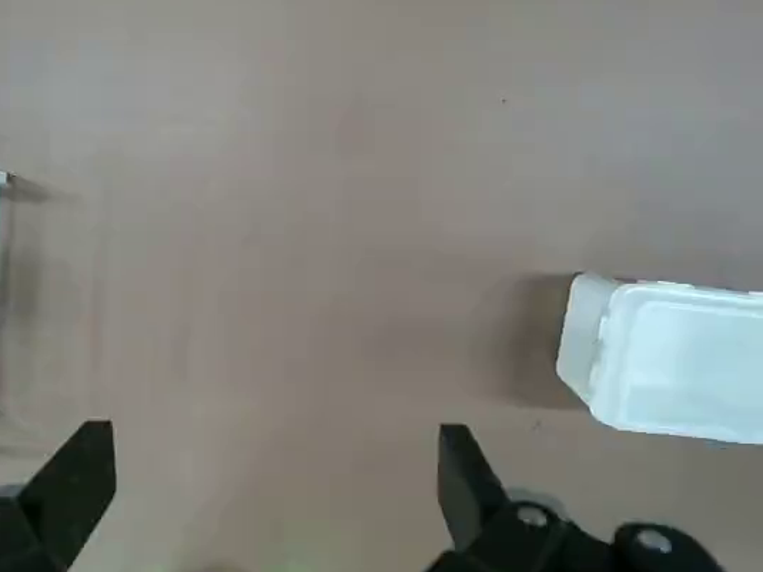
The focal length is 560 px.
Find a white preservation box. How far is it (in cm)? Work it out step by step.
Position in the image: (663, 358)
Edges: (656, 432), (673, 285)
Apparent span = sqrt((673 - 656)**2 + (432 - 285)**2) = 148 px
True span ~ 14.8 cm
Depth = focal length * true span / apparent span = 560 * 14.8 / 148 = 56.0 cm
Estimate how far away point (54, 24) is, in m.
0.62
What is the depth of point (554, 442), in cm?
69.2
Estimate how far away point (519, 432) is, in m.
0.69
